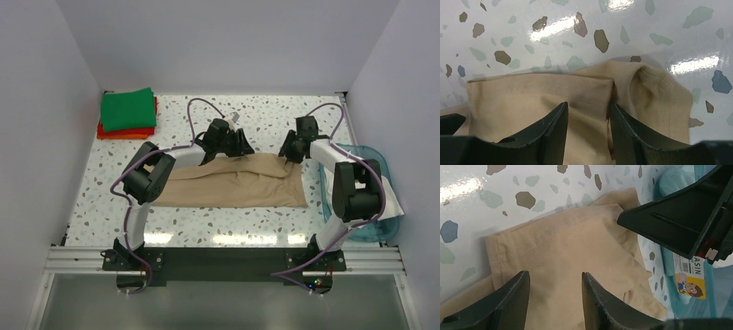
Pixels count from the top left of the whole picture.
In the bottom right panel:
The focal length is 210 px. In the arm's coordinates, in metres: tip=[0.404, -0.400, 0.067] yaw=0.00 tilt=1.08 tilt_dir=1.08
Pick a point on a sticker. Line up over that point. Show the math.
Sticker: at (691, 283)
Going straight down, the gripper lands at: (516, 270)
Gap right in the picture ≈ 0.314 m
Gap up in the picture ≈ -0.038 m
Picture right, in the arm's axes = (cos(yaw), sin(yaw)) = (cos(0.00), sin(0.00)) = (1.000, 0.000)
Picture up, in the arm's axes = (-sin(yaw), cos(yaw)) = (0.000, 1.000)
Move = gap right · picture right + gap up · picture up = 0.314 · (1.000, 0.000) + (-0.038) · (0.000, 1.000) = (0.314, -0.038) m
Target = tip + move = (0.404, -0.400) + (0.314, -0.038) = (0.718, -0.438) m
Distance to move = √(0.314² + (-0.038)²) = 0.316 m
Already lined up (within 0.02 m)? 0.316 ≥ 0.02, so no
